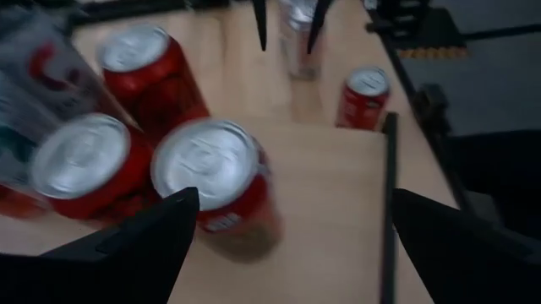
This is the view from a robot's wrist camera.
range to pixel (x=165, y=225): 8.0 cm
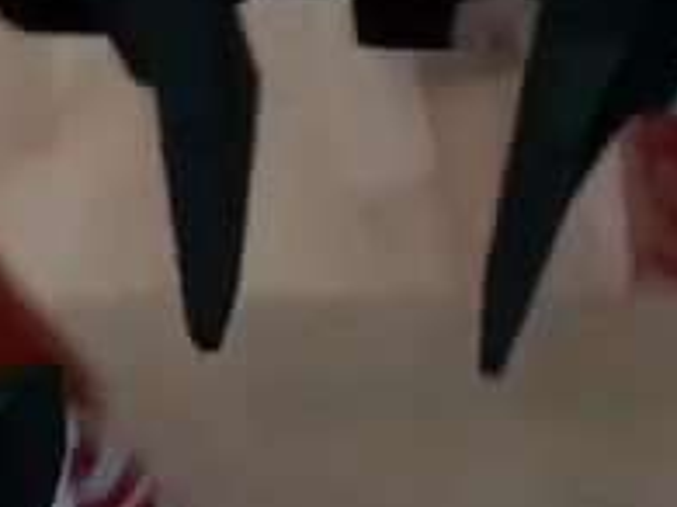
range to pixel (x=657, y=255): 38.4 cm
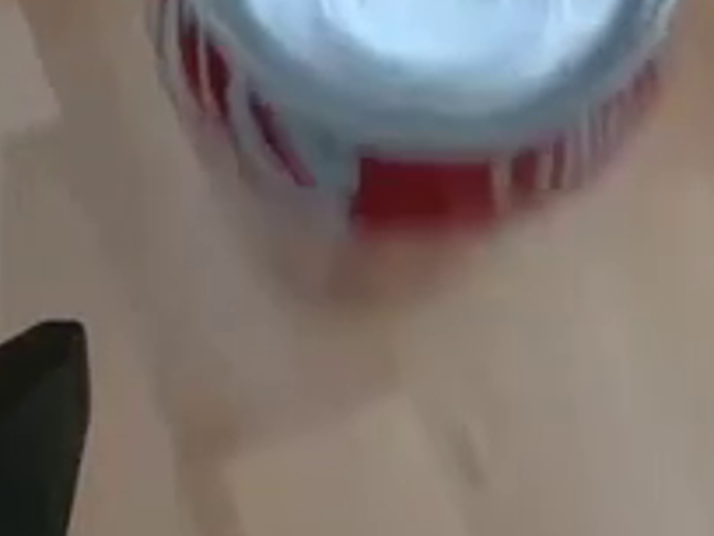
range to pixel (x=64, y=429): 10.0 cm
